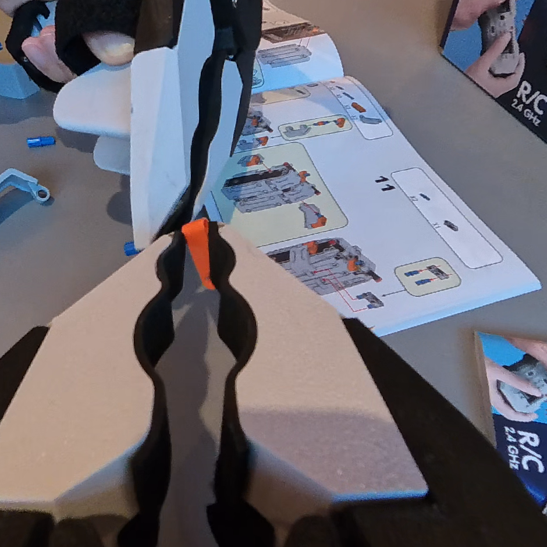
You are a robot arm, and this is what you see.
- Compute the depth of pixel [26, 532] in camera coordinates. Measure in millimetres. Number only.
= 56
- what depth is pixel [174, 382] at
Measure in millimetres. Number only.
= 180
- Which has the larger depth value, pixel [507, 304] or pixel [373, 401]?
= pixel [507, 304]
- Need to know the nearer one: pixel [232, 500] or pixel [414, 16].
= pixel [232, 500]
